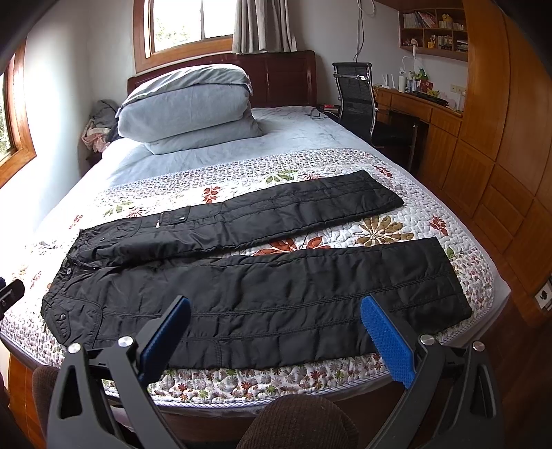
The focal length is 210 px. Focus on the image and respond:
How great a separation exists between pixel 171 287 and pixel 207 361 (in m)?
0.162

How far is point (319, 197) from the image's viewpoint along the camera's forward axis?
536 millimetres

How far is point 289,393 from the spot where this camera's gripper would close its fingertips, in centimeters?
20.9

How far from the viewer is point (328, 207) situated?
502 mm

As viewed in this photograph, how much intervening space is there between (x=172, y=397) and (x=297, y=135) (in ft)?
3.584

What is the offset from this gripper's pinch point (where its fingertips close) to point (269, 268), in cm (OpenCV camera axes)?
(-1.2, 2.5, 25.2)

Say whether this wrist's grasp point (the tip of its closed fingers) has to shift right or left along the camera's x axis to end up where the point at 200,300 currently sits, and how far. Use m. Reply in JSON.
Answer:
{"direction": "left", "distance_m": 0.130}

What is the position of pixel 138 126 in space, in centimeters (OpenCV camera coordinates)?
(-67.8, -53.5, 78.8)

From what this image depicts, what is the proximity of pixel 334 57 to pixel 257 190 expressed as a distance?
1969mm

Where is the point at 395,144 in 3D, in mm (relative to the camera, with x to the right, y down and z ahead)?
(811, -609, 1163)

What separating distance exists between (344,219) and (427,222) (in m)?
0.241

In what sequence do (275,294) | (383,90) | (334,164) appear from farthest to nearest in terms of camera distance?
(383,90)
(334,164)
(275,294)

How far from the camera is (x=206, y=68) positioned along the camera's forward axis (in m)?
0.816

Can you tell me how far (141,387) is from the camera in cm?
4.4

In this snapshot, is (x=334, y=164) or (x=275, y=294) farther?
(x=334, y=164)

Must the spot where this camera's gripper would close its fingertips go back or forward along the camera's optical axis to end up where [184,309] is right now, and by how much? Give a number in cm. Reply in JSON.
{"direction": "back", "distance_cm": 2.8}

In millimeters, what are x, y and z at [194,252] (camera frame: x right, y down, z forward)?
(-165, 37, 413)

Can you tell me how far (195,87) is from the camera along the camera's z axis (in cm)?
82.1

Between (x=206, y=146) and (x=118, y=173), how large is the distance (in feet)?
1.652

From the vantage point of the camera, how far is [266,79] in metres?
1.495

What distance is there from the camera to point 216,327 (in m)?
0.302

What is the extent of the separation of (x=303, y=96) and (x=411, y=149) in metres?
1.073

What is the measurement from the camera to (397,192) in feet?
1.825

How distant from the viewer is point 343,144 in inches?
34.28

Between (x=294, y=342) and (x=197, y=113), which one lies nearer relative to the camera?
(x=294, y=342)

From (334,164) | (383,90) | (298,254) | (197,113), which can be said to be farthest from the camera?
(383,90)

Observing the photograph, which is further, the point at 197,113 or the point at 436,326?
the point at 197,113
